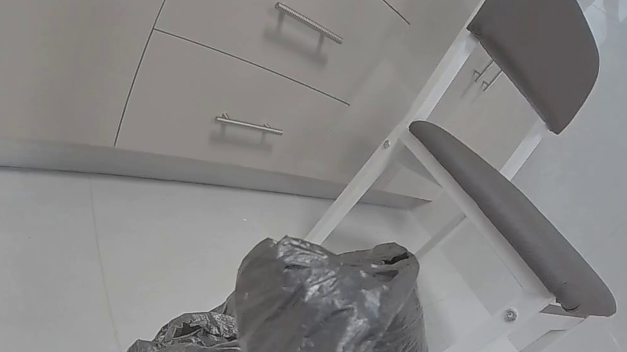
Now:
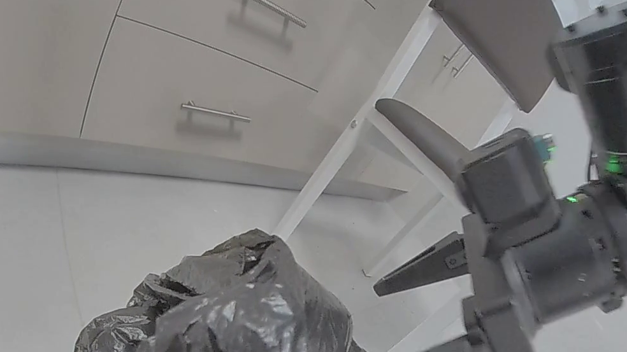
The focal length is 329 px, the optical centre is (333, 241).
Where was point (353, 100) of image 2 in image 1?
[385, 115]
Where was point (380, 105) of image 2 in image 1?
[414, 127]
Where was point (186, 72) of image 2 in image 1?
[222, 85]
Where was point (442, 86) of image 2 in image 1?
[471, 98]
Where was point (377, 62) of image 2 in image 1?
[409, 76]
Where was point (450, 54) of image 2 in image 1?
[481, 69]
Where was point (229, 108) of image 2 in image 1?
[262, 120]
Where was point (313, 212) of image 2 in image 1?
[343, 222]
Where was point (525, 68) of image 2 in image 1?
[557, 91]
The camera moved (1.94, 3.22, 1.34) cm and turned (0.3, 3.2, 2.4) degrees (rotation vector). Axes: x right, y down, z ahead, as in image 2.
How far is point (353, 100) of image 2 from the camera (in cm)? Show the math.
Same point in image 1: (385, 115)
Lens distortion: too large to triangulate
Depth by eye ≈ 80.9 cm
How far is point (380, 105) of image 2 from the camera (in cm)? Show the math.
Same point in image 1: (414, 127)
Lens distortion: too large to triangulate
Depth by eye ≈ 50.4 cm
